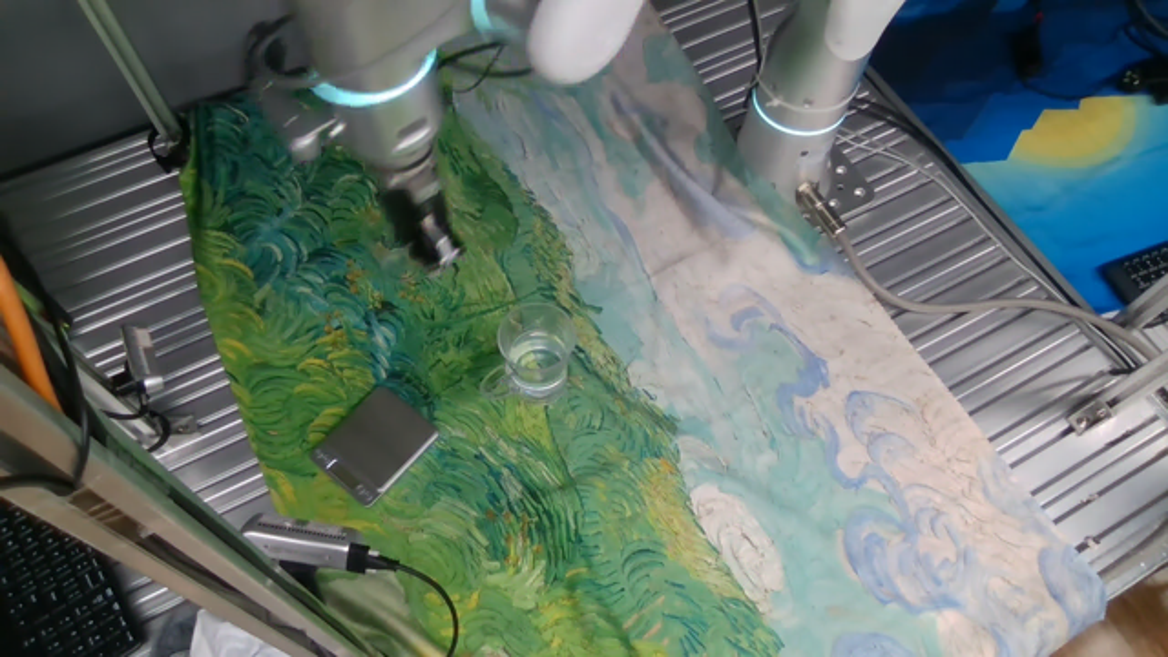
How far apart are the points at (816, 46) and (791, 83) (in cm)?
6.5
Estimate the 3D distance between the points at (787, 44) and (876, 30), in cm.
10.0
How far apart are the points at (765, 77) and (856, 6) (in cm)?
18.1
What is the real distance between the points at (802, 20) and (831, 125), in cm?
17.0
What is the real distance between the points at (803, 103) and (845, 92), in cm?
5.2
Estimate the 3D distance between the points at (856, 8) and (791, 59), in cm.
12.0
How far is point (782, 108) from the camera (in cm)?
105.7
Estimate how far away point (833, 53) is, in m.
0.959
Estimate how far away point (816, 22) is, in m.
0.933
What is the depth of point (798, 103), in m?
1.036
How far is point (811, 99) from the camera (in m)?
1.026
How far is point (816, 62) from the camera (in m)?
0.977
